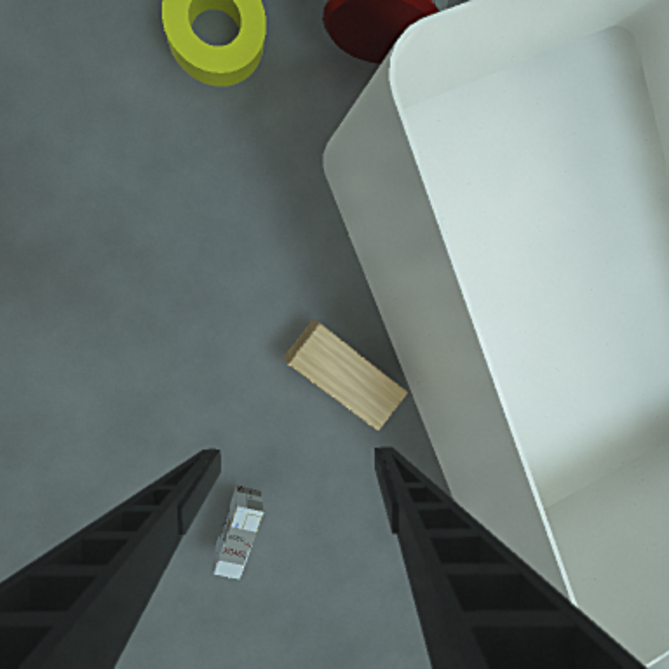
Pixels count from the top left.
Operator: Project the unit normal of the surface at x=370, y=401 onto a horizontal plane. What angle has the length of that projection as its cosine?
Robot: 90 degrees
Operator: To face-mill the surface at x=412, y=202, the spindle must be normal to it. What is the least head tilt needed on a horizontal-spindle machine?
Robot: 0 degrees
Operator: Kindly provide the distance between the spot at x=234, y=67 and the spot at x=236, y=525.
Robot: 0.298 m
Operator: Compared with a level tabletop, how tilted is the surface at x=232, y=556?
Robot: 1 degree
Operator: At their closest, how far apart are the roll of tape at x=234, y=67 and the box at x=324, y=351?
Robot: 0.168 m
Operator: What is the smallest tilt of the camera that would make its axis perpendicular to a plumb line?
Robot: 75 degrees
